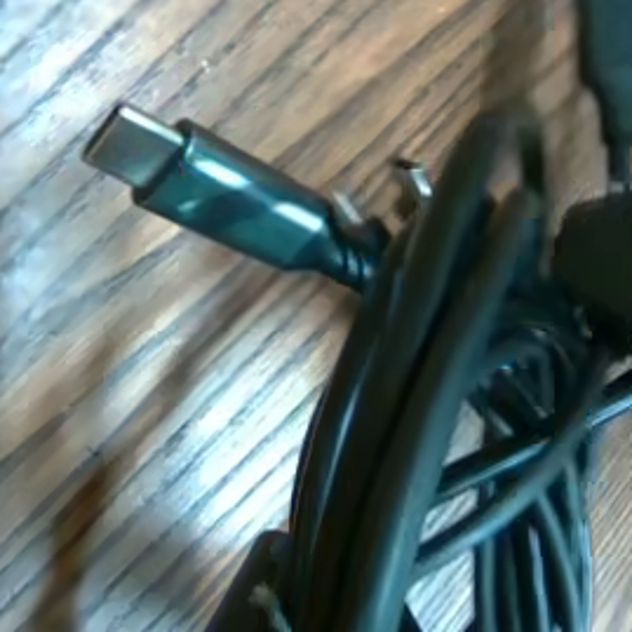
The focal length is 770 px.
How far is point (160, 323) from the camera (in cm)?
13.1
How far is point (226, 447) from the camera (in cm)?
14.1
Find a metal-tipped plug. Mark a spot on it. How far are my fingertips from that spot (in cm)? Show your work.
Where the fingertips would meet: pixel (323, 574), depth ≈ 9.5 cm
Metal-tipped plug: pixel (196, 177), depth ≈ 12.7 cm
Forward = object depth - fingertip depth = 12.7 - 9.5 = 3.2 cm
Right of the fingertips ≈ -2.1 cm
Down from the fingertips ≈ -5.5 cm
Total distance = sqrt(forward^2 + right^2 + down^2) = sqrt(3.2^2 + (-2.1)^2 + (-5.5)^2) = 6.7 cm
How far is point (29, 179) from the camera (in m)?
0.117
